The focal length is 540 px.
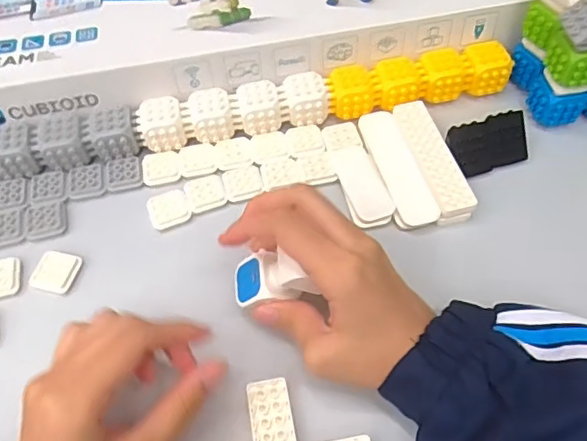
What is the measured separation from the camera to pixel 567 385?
264mm

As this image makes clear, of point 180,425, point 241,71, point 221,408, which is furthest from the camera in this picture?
point 241,71

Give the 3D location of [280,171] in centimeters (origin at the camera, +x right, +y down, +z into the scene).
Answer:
(-1.0, -3.6, 40.4)

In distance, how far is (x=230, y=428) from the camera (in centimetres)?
31.8

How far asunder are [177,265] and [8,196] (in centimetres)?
14.2

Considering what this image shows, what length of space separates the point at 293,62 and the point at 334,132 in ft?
0.205

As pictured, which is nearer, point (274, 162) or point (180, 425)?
point (180, 425)

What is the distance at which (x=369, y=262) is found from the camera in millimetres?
281

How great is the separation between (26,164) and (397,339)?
0.296 metres

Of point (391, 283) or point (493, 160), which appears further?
point (493, 160)

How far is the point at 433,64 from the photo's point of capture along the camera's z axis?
425 mm

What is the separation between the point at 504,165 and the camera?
0.403 m

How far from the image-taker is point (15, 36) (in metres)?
0.416

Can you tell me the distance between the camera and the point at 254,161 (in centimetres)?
41.2

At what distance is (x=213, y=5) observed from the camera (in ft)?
1.424

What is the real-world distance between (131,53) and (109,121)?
5.3 cm

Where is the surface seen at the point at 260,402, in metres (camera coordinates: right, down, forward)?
(-0.019, 0.104, 0.312)

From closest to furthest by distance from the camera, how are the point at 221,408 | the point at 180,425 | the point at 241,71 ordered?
the point at 180,425, the point at 221,408, the point at 241,71

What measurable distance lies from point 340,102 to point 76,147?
199mm

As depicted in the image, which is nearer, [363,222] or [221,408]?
[221,408]

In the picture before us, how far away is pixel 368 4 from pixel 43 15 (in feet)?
0.845

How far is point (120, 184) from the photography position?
1.329 feet

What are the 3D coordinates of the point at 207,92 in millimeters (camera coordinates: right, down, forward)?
(-65, -97, 412)
